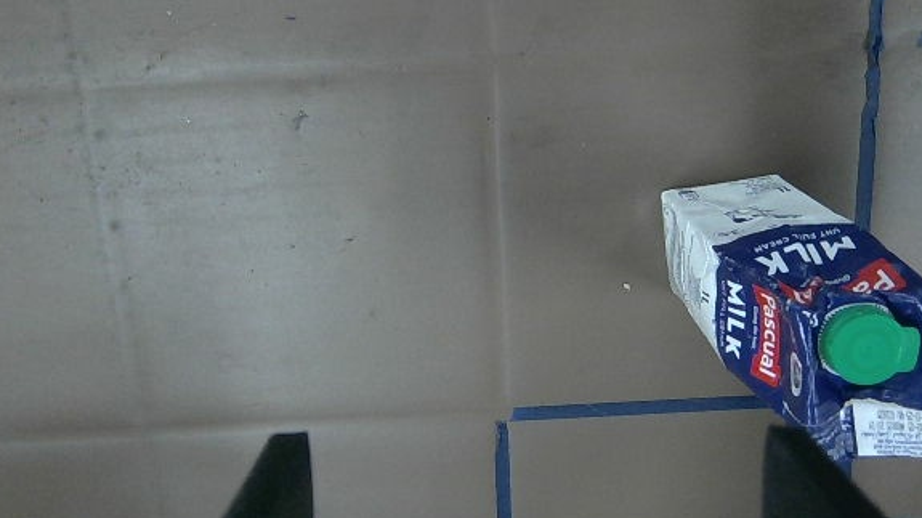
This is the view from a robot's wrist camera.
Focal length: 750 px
<question>What gripper opening do I need for the green cap? Round it.</question>
<answer>0.04 metres</answer>
